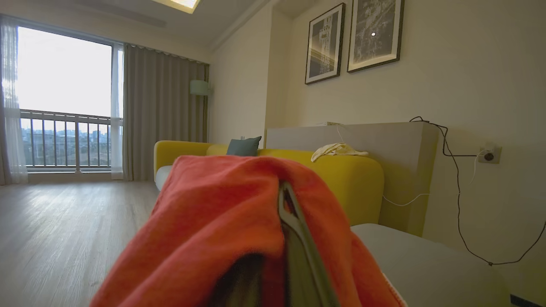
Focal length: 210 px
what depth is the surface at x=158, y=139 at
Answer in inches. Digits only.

132.7

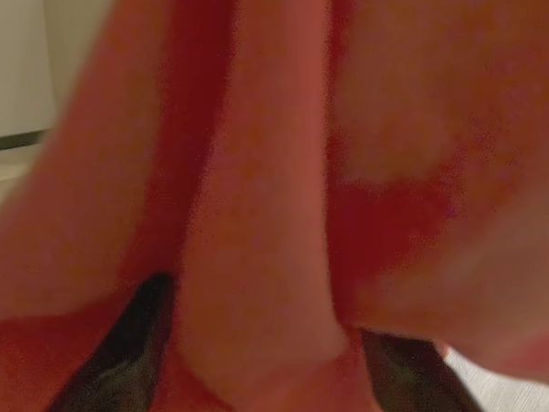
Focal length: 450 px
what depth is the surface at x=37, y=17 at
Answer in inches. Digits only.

51.2

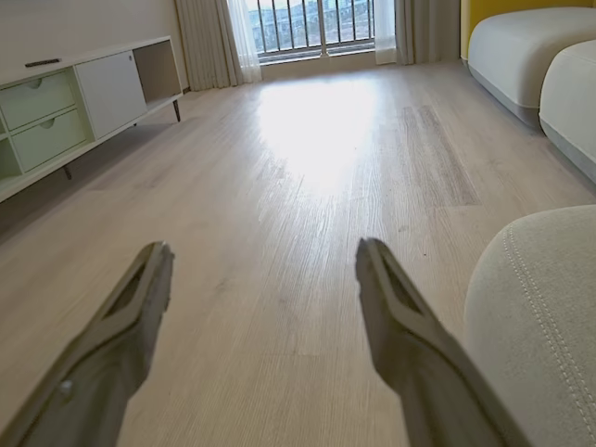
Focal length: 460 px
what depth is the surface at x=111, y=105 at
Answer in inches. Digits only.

76.1

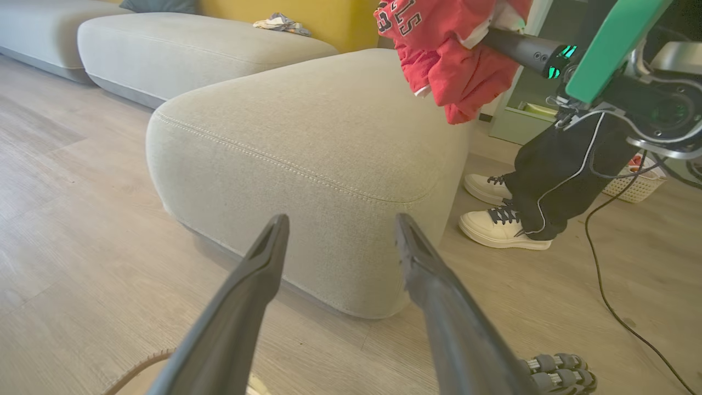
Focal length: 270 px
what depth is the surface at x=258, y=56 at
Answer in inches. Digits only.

33.7

